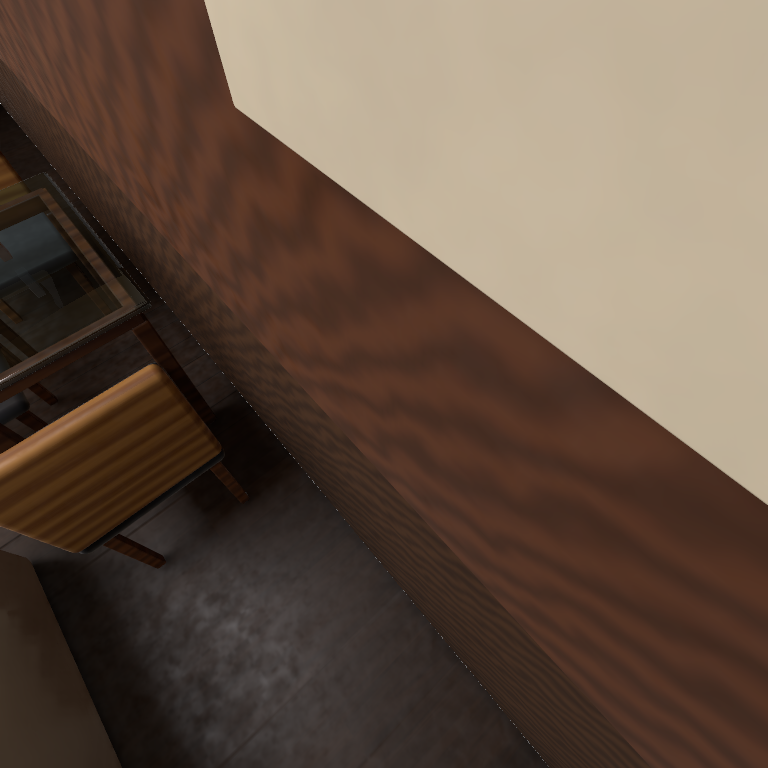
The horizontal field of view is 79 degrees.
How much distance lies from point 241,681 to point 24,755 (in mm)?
538

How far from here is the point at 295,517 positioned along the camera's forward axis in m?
1.681

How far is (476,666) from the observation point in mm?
1254

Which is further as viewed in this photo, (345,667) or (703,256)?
(345,667)

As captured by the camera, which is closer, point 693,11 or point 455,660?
point 693,11

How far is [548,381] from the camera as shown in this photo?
0.220m

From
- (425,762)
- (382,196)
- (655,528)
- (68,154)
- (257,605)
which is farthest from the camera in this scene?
(68,154)

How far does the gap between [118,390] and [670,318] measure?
3.409ft

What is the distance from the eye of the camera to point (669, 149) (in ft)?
0.310

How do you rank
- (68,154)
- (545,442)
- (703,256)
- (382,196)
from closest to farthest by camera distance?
(703,256), (382,196), (545,442), (68,154)

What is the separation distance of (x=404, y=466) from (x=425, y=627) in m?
1.212

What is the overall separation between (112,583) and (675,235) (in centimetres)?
190.8

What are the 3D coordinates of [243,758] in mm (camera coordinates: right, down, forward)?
(-400, 1066, 1325)

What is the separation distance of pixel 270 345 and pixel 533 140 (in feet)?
1.952

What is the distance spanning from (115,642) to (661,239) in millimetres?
1864

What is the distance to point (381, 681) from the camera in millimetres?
1415

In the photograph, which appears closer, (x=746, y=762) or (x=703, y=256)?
(x=703, y=256)

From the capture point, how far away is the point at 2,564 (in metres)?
1.440

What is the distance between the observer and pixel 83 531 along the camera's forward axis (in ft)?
3.728

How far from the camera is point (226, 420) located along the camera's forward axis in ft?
6.213

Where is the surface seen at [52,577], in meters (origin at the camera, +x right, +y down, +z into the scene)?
(-1.132, 0.661, 1.590)

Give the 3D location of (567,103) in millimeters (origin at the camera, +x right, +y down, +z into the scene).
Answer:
(41, -63, 105)

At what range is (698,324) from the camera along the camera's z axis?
11.2cm
